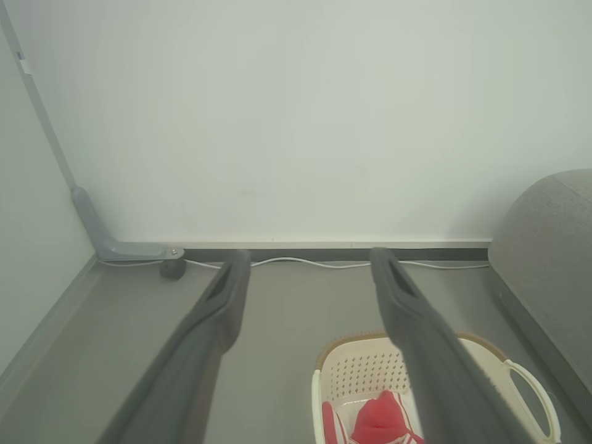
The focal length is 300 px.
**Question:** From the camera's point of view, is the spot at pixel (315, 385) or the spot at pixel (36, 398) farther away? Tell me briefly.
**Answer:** The spot at pixel (36, 398), I'd say.

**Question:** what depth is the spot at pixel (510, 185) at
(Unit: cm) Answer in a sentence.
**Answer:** It's roughly 68.5 centimeters from the lens.

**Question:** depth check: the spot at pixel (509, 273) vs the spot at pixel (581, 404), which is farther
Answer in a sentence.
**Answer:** I think the spot at pixel (509, 273).

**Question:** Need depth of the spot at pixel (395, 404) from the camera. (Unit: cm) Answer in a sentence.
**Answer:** I'd estimate 47.3 centimeters.

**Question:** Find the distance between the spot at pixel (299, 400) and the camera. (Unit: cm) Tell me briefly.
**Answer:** Roughly 52.2 centimeters.

